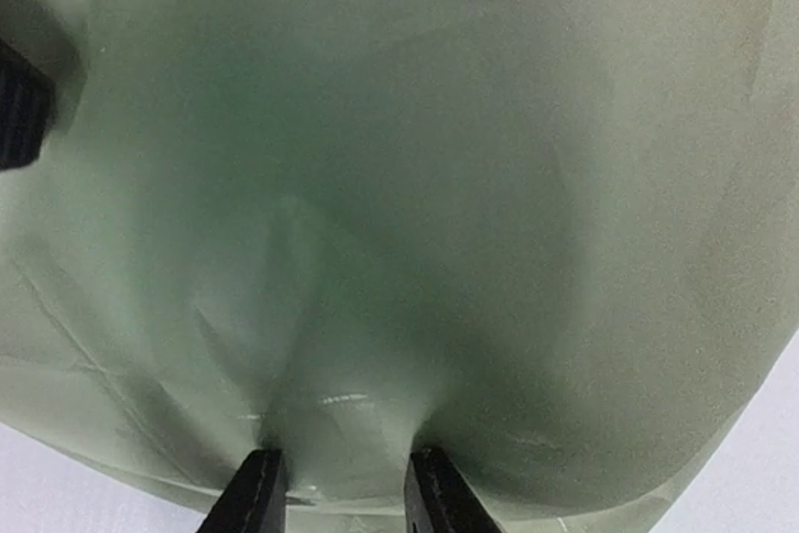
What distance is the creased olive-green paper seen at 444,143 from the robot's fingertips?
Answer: About 6.4 cm.
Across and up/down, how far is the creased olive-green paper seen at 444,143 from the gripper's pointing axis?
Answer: Right 1.5 cm and up 5.8 cm.
